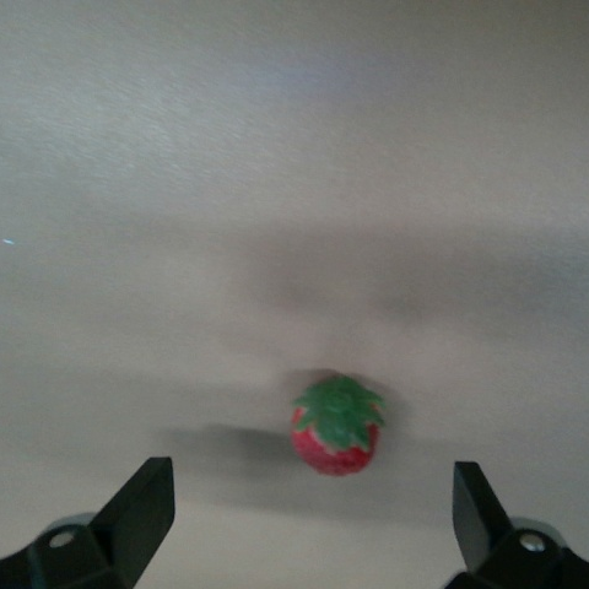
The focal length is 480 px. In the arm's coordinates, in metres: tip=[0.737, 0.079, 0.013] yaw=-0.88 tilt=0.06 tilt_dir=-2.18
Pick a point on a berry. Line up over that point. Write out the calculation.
Berry: at (338, 426)
Going straight down, the gripper lands at: (317, 469)
Gap right in the picture ≈ 0.007 m
Gap up in the picture ≈ 0.021 m
Picture right, in the arm's axes = (cos(yaw), sin(yaw)) = (cos(-0.88), sin(-0.88)) = (0.637, -0.771)
Picture up, in the arm's axes = (-sin(yaw), cos(yaw)) = (0.771, 0.637)
Move = gap right × picture right + gap up × picture up = 0.007 × (0.637, -0.771) + 0.021 × (0.771, 0.637) = (0.021, 0.008) m
Goal = tip + move = (0.737, 0.079) + (0.021, 0.008) = (0.758, 0.087) m
Distance to move = √(0.021² + 0.008²) = 0.022 m
Lined up before the move (within 0.02 m)? 0.022 ≥ 0.02, so no
